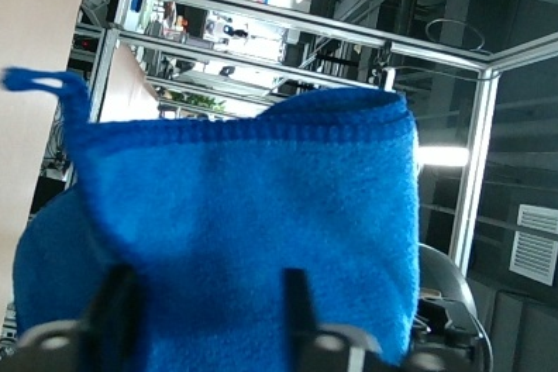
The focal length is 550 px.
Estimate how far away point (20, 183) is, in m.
1.291
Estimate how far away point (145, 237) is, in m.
0.149
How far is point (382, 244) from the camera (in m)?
0.155
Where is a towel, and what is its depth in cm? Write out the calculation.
Pixel: (210, 205)
Opposite edges: (16, 256), (416, 256)
Size in pixels = 416 - 16 = 400 px
True size ≈ 12.1 cm
Depth = focal length · true size / size in pixels = 550 · 12.1 / 400 = 16.6 cm
